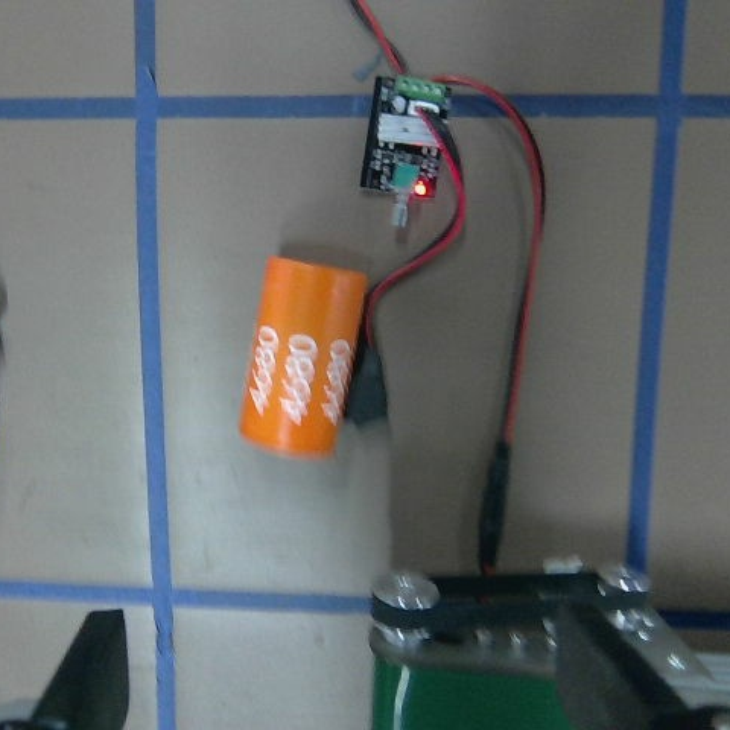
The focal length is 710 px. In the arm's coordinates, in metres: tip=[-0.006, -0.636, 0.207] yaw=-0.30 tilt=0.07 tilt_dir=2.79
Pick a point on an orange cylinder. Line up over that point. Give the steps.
Orange cylinder: pixel (309, 318)
Going straight down, the gripper lands at: (337, 440)
Offset right in the picture: about -0.011 m
Offset up in the picture: about 0.063 m
Picture right, in the arm's axes = (cos(yaw), sin(yaw)) = (cos(-0.30), sin(-0.30)) = (0.955, -0.296)
Picture up, in the arm's axes = (-sin(yaw), cos(yaw)) = (0.296, 0.955)
Move = offset right * picture right + offset up * picture up = -0.011 * (0.955, -0.296) + 0.063 * (0.296, 0.955) = (0.008, 0.063) m
Goal = tip + move = (-0.006, -0.636) + (0.008, 0.063) = (0.002, -0.573) m
Distance to move = sqrt(0.008^2 + 0.063^2) = 0.064 m
Lined up to begin with (within 0.02 m)? 0.064 >= 0.02, so no
